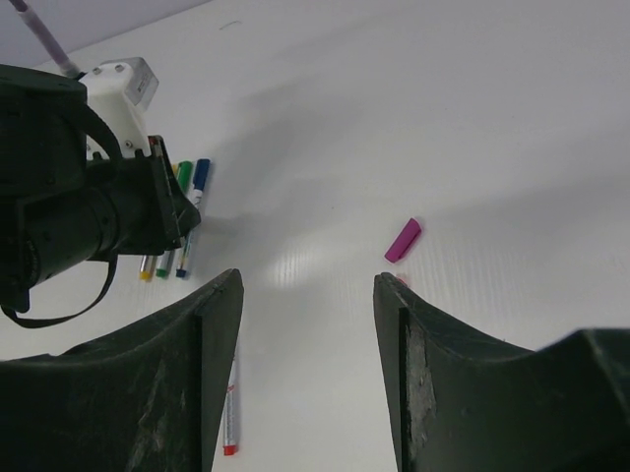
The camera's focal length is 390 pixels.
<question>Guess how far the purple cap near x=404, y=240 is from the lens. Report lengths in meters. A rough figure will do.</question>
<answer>Approximately 0.33 m.</answer>
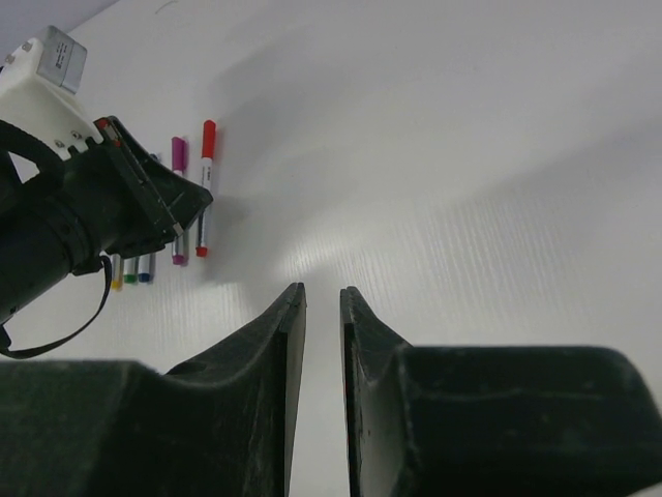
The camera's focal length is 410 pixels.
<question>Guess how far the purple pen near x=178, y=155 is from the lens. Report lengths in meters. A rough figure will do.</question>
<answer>Approximately 0.42 m.</answer>
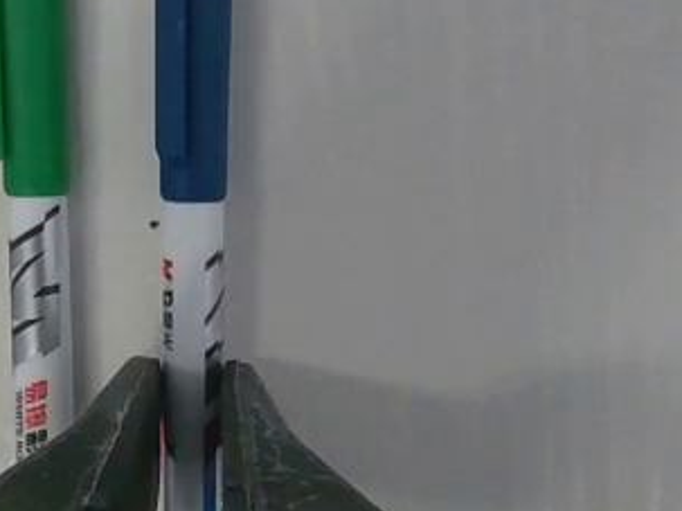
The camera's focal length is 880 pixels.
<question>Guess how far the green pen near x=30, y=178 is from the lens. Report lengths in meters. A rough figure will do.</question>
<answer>Approximately 0.14 m.</answer>
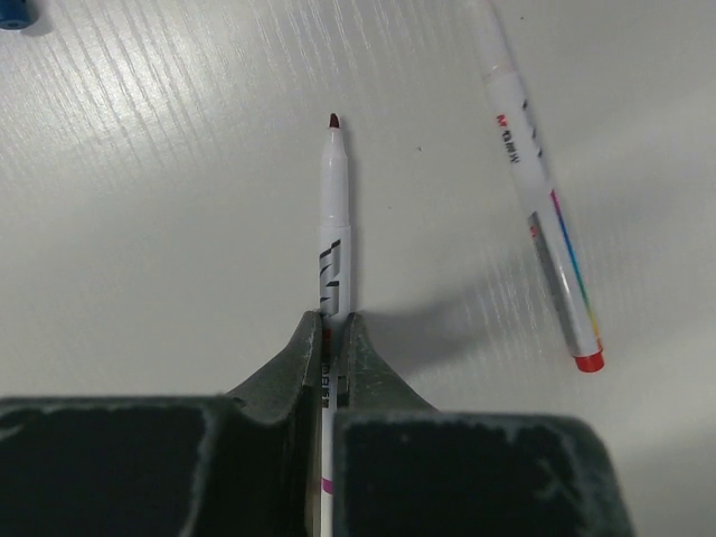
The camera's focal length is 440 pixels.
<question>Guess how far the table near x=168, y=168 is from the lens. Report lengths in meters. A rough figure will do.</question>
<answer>Approximately 0.13 m.</answer>
